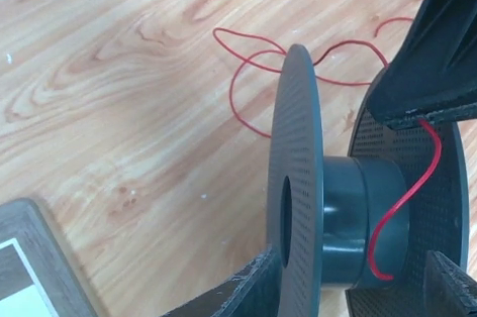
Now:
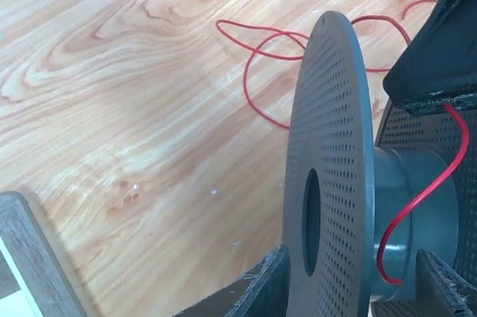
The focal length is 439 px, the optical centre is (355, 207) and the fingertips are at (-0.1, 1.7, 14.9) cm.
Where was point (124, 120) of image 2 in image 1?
[122, 133]
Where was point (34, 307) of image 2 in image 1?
[46, 299]
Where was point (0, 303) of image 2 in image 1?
[16, 295]
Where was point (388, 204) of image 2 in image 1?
[347, 204]
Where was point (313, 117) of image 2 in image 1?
[287, 132]
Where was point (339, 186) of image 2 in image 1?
[305, 192]
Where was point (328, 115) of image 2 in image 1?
[298, 131]
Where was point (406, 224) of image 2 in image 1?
[364, 223]
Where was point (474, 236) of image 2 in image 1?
[419, 232]
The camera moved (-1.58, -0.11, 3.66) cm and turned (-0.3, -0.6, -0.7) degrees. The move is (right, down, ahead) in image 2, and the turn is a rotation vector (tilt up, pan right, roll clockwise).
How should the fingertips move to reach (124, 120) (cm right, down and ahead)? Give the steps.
Same point in image 1: (122, 133)
Lens distortion: small
With the camera's turn undone = (122, 133) rotated by (0.3, 0.6, 0.7) degrees = (129, 128)
Disparity in y = 128 - 120 = 8 px, too small to triangulate
Depth by eye ≈ 30.1 cm
Right of the camera ≈ -16.0 cm
Down from the camera ≈ -6.0 cm
From the fingertips = (right, down, depth) - fingertips = (-16.0, -6.0, 30.1) - (-0.1, 1.7, 14.9) = (-15.9, -7.7, 15.2) cm
If I closed now, would that point be between the fingertips? no
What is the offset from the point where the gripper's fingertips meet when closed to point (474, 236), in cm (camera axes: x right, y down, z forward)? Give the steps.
Same point in image 1: (419, 232)
Lens distortion: small
With the camera's turn undone = (419, 232) rotated by (0.3, 0.6, 0.7) degrees = (423, 231)
Disparity in x = 423 - 474 = -51 px
Pixels from centre = 423 - 355 = 68 px
Depth = (focal length × move right - pixels from centre × move ahead) / disparity = (439 × (-1.58) - 68 × 3.66) / (-51) = (-693.62 - 248.88) / (-51) = -942.5 / (-51) = 18.5 cm
Right of the camera = (x - centre x) × depth / focal length = (474 - 355) × 18.5 / 439 = 5.0 cm
Down from the camera = (y - centre y) × depth / focal length = (236 - 207) × 18.5 / 439 = 1.2 cm
From the fingertips = (right, down, depth) - fingertips = (5.0, 1.2, 18.5) - (-0.1, 1.7, 14.9) = (5.1, -0.5, 3.6) cm
If I closed now, would that point be between the fingertips? no
